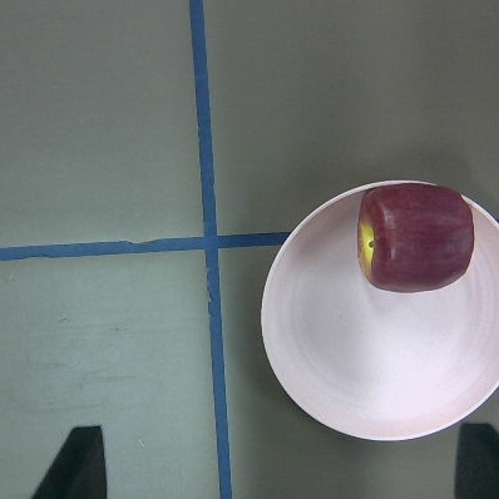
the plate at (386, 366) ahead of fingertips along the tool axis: 30.1 cm
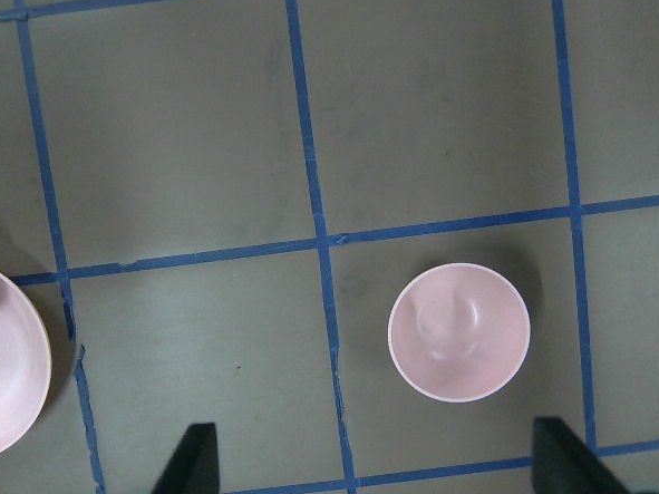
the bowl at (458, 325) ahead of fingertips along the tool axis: 32.4 cm
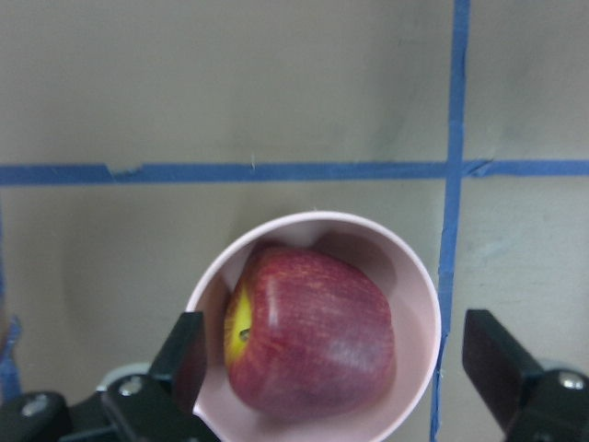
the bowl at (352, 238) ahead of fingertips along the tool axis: 5.3 cm
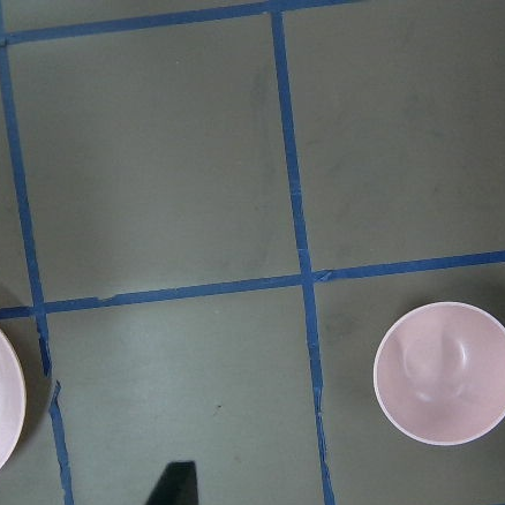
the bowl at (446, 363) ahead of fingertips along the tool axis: 32.5 cm
